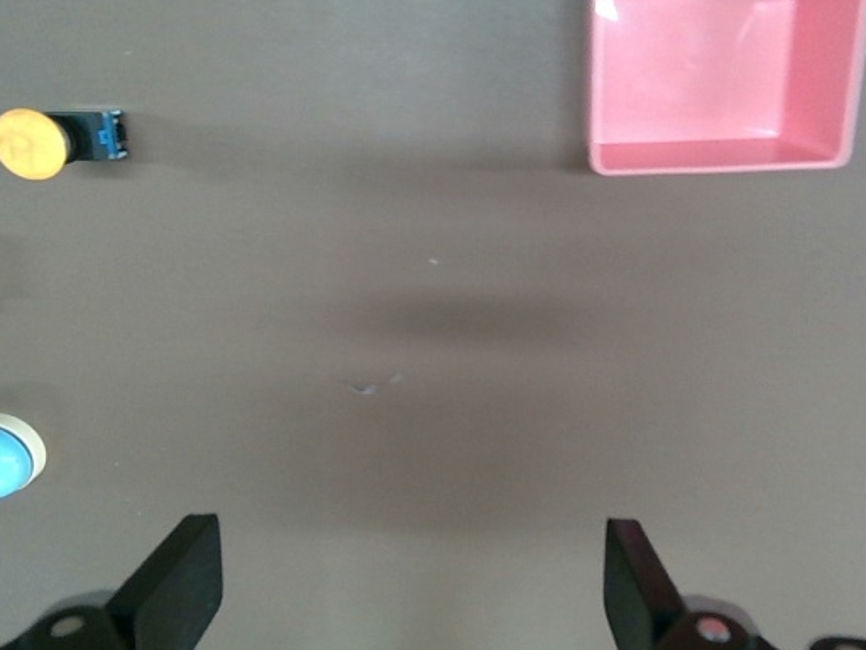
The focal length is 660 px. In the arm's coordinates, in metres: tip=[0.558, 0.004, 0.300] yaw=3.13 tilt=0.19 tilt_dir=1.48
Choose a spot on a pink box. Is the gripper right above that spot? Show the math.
Pink box: pixel (726, 61)
Going straight down, the gripper lands at: (448, 248)
Gap right in the picture ≈ 0.181 m
Gap up in the picture ≈ 0.121 m
Picture right, in the arm's axes = (cos(yaw), sin(yaw)) = (cos(3.13), sin(3.13)) = (-1.000, 0.012)
Picture up, in the arm's axes = (-sin(yaw), cos(yaw)) = (-0.012, -1.000)
Move = gap right · picture right + gap up · picture up = 0.181 · (-1.000, 0.012) + 0.121 · (-0.012, -1.000) = (-0.182, -0.119) m
Goal = tip + move = (0.558, 0.004) + (-0.182, -0.119) = (0.376, -0.115) m
Distance to move = √((-0.182)² + (-0.119)²) = 0.217 m
Lined up (within 0.02 m)? 0.217 ≥ 0.02, so no
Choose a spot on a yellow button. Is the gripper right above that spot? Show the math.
Yellow button: pixel (31, 146)
Going straight down, the gripper lands at: (448, 248)
Gap right in the picture ≈ -0.227 m
Gap up in the picture ≈ 0.080 m
Picture right, in the arm's axes = (cos(yaw), sin(yaw)) = (cos(3.13), sin(3.13)) = (-1.000, 0.012)
Picture up, in the arm's axes = (-sin(yaw), cos(yaw)) = (-0.012, -1.000)
Move = gap right · picture right + gap up · picture up = -0.227 · (-1.000, 0.012) + 0.080 · (-0.012, -1.000) = (0.226, -0.083) m
Goal = tip + move = (0.558, 0.004) + (0.226, -0.083) = (0.784, -0.079) m
Distance to move = √(0.226² + (-0.083)²) = 0.241 m
Lined up (within 0.02 m)? 0.241 ≥ 0.02, so no
